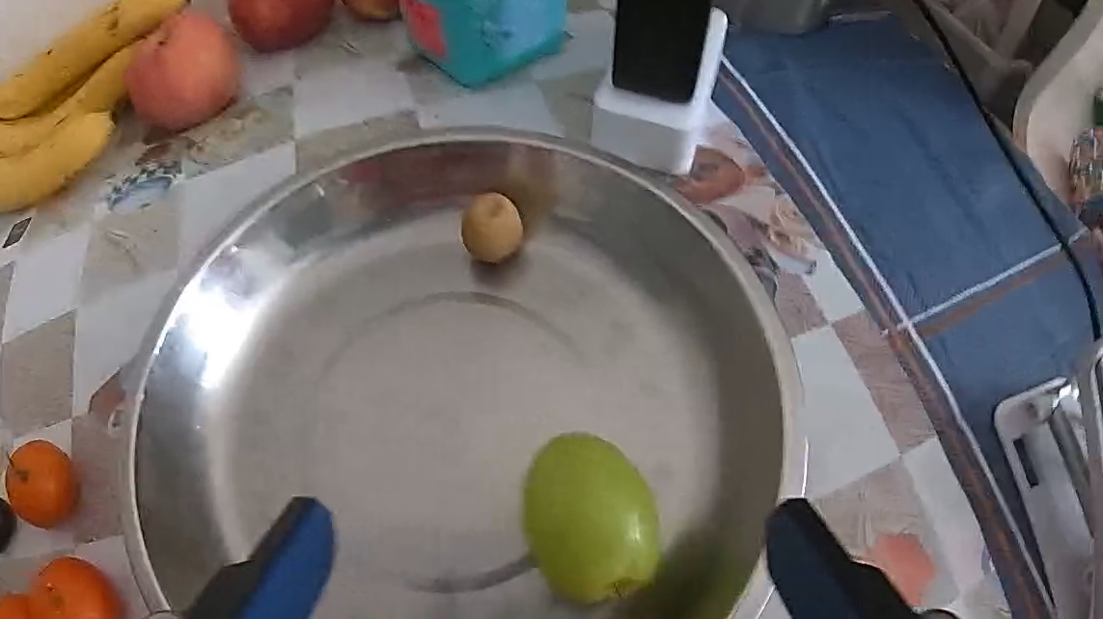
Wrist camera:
Which border of the frame, left or right, lies nearest the round steel dish at pixel x=336, y=353?
left
If you cut the picture in two and binned the half with the part of the round steel dish at pixel x=336, y=353, which half, left or right, did you bin?
left
